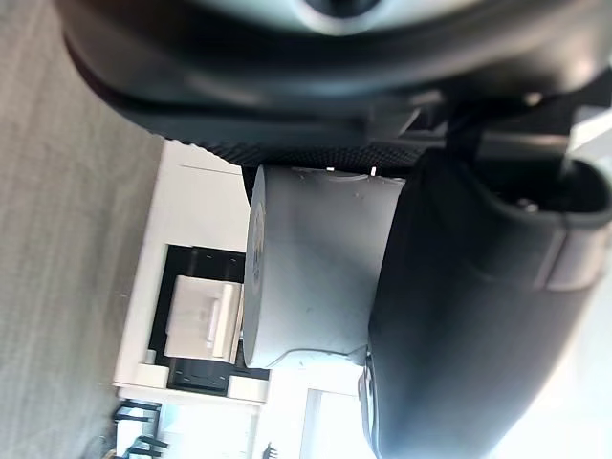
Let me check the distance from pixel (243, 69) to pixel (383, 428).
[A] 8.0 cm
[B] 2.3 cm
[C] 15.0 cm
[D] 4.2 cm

[A] 8.0 cm

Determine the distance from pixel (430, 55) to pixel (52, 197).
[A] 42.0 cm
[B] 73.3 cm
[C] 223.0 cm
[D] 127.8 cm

[D] 127.8 cm

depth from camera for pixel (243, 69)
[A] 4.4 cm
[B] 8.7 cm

[A] 4.4 cm

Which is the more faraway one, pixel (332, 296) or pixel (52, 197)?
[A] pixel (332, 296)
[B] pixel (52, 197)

[B] pixel (52, 197)

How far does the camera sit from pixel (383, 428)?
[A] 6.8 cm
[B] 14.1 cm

[A] 6.8 cm

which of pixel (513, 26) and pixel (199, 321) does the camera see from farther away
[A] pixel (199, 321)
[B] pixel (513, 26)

[A] pixel (199, 321)

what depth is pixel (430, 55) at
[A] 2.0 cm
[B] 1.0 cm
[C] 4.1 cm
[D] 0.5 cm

[C] 4.1 cm

